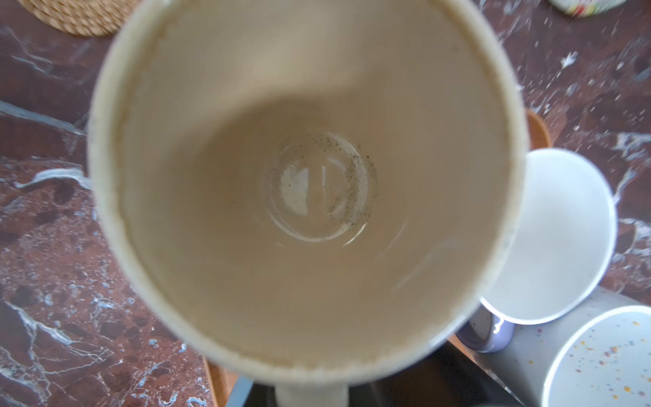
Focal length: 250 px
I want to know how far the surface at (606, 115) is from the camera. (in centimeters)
24.0 cm
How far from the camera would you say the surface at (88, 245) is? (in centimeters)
18.5 cm
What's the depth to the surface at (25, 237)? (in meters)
0.178 m
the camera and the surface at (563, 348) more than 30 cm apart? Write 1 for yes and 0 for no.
0
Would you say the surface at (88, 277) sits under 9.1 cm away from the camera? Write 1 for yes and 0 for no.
0
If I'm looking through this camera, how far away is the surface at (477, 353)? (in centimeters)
18.5 cm
